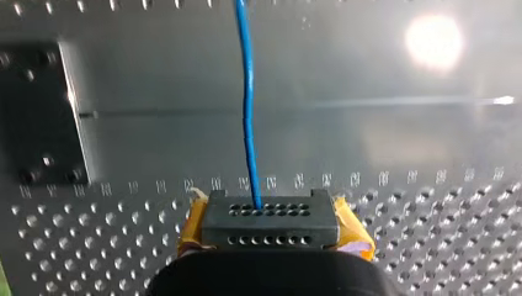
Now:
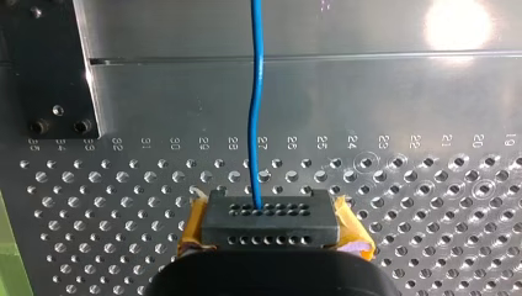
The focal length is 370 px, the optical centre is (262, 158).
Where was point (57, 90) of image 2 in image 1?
[48, 142]
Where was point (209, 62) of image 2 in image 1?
[192, 113]
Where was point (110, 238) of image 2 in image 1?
[100, 275]
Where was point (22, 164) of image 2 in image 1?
[13, 209]
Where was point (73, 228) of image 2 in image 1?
[64, 267]
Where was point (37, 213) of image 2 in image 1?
[28, 255]
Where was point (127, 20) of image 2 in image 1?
[114, 78]
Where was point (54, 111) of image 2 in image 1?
[45, 162]
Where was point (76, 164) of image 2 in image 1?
[67, 208]
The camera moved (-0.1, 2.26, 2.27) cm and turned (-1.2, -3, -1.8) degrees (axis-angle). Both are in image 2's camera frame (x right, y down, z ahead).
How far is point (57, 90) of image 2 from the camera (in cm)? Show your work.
Same point in image 1: (48, 142)
Lens distortion: small
Without the rotation = (48, 142) rotated by (1.2, 3, 1.8) degrees = (74, 129)
Shift in y = 129 − 90 = 39 px
Pixels from centre = 129 − 158 = -29 px
Depth = (focal length × move down − pixels from centre × move ahead) ÷ shift = (370 × 2.26 − (-29) × 2.27) ÷ 39 = (836.2 − (-65.83)) ÷ 39 = 902.03 ÷ 39 = 23.1 cm
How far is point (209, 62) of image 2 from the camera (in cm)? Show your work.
Same point in image 1: (192, 113)
Lens distortion: small
Without the rotation = (192, 113) rotated by (1.2, 3, 1.8) degrees = (213, 104)
Shift in y = 104 − 62 = 42 px
Pixels from centre = 104 − 158 = -54 px
Depth = (focal length × move down − pixels from centre × move ahead) ÷ shift = (370 × 2.26 − (-54) × 2.27) ÷ 42 = (836.2 − (-122.58)) ÷ 42 = 958.78 ÷ 42 = 22.8 cm
